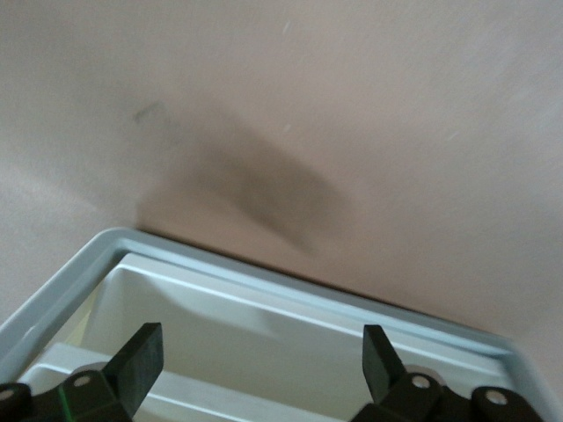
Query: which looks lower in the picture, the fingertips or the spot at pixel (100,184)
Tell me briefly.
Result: In the picture, the fingertips appear lower than the spot at pixel (100,184).
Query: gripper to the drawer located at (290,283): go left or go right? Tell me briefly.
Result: Right, that's it.
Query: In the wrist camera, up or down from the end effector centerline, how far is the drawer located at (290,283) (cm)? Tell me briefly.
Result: About 1.4 centimeters up.
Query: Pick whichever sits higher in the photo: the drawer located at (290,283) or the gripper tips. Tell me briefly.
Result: The drawer located at (290,283) is higher in the photo.
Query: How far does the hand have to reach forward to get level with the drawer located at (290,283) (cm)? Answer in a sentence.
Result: It's 5.4 centimeters.
